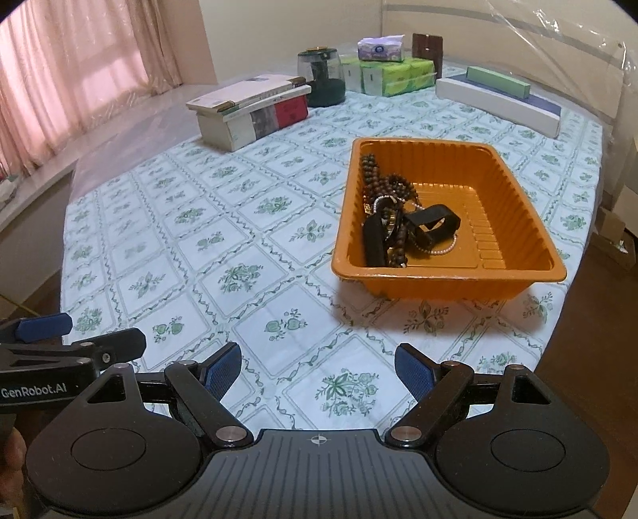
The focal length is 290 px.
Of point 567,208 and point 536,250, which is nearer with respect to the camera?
point 536,250

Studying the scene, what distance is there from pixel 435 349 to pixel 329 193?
0.255m

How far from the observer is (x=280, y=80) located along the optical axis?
22.20 inches

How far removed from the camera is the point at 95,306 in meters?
0.304

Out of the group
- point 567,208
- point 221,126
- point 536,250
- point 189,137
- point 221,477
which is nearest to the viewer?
point 221,477

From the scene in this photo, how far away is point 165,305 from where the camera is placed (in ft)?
0.986

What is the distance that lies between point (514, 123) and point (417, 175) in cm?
43.9

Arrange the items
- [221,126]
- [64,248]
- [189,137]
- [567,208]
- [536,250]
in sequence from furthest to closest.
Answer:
[189,137] > [221,126] > [64,248] > [567,208] > [536,250]

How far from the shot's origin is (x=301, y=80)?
0.558 metres

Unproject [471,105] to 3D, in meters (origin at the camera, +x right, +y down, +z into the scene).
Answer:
(0.393, -0.443, 0.603)

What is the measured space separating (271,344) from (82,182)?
797mm

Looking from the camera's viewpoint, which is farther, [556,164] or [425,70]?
[425,70]

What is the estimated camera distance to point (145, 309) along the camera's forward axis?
0.299 metres

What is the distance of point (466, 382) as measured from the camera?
0.077 meters

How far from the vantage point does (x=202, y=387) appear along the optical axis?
0.075m

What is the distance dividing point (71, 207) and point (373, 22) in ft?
6.474

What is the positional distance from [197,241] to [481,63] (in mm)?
1723

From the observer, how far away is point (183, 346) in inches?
10.35

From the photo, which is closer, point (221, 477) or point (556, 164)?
point (221, 477)

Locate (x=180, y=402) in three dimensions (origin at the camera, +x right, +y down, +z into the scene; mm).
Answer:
(-38, 35, 71)

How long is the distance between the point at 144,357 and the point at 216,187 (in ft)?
0.984

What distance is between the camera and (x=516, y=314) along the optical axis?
9.60 inches

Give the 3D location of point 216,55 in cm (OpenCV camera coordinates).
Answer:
(-47.7, -103.3, 104.9)
